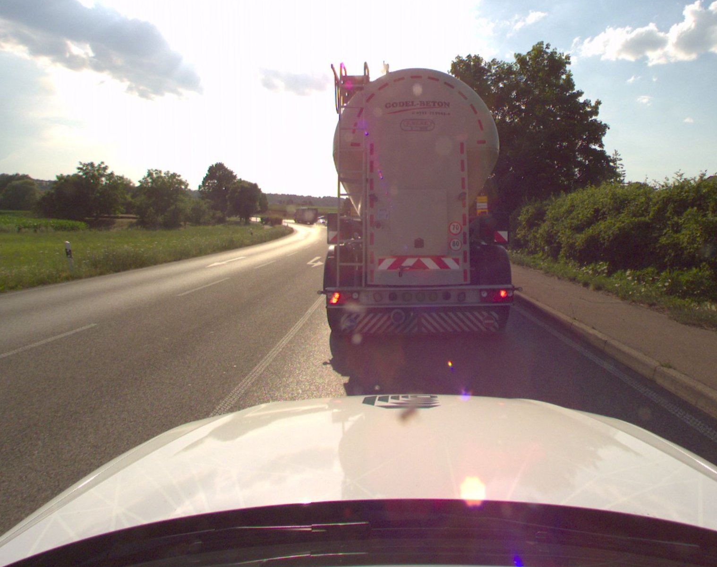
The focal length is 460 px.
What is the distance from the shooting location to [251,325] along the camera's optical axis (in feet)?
23.6

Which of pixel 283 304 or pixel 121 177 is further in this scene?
pixel 121 177

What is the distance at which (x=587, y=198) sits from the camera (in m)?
13.2

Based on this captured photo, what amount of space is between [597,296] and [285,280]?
25.6ft

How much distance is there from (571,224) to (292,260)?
37.0 feet

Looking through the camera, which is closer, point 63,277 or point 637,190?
point 637,190

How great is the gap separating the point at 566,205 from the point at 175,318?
1192 centimetres

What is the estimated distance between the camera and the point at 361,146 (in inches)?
245

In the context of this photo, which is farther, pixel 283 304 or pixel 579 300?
pixel 283 304

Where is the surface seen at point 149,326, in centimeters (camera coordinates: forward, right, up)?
(722, -309, -58)

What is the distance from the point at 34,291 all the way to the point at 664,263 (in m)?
13.7

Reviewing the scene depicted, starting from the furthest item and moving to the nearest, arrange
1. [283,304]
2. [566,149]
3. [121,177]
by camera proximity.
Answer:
[121,177] > [566,149] > [283,304]

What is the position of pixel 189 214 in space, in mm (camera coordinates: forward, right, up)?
(71290, -25614, 10657)

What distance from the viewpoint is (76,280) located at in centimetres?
1333

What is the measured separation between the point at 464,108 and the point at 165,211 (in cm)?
7928

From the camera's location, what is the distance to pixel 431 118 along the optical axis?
6.00 m

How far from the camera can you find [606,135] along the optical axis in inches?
899

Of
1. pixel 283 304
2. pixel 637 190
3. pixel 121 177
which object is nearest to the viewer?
pixel 283 304

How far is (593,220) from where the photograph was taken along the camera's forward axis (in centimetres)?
1229

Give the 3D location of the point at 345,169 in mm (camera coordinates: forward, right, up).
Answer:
(6587, -175, 1656)

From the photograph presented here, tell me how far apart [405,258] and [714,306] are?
4.60 metres

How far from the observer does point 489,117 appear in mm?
6206

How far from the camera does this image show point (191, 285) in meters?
11.8
